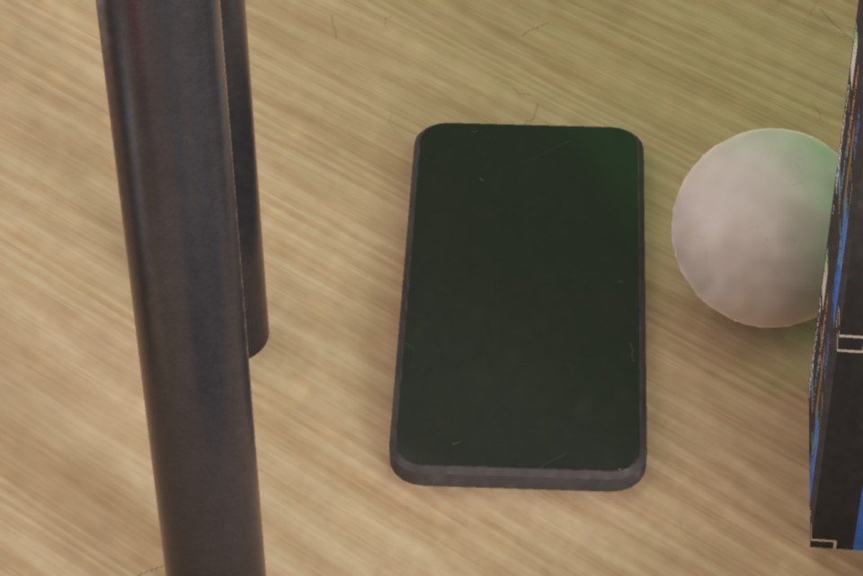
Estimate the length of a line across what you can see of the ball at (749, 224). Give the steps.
True size ≈ 5.5 cm
Endpoints: (737, 321), (762, 128)
Apparent size = sqrt((762 - 737)^2 + (321 - 128)^2) = 195 px
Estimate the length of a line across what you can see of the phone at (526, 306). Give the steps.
True size ≈ 7.0 cm
Endpoints: (401, 303), (644, 310)
Apparent size = sqrt((644 - 401)^2 + (310 - 303)^2) = 243 px
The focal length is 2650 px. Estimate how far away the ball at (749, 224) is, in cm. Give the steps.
Depth = focal length * true size / apparent size = 2650 * 5.5 / 195 = 74.7 cm
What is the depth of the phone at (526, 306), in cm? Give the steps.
Depth = focal length * true size / apparent size = 2650 * 7.0 / 243 = 76.3 cm
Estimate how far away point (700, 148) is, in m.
0.83
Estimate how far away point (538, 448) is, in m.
0.72
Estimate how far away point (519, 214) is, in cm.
79.3
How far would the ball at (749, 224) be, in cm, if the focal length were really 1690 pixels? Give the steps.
Depth = focal length * true size / apparent size = 1690 * 5.5 / 195 = 47.7 cm
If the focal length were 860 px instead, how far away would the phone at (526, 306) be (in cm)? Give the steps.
Depth = focal length * true size / apparent size = 860 * 7.0 / 243 = 24.8 cm
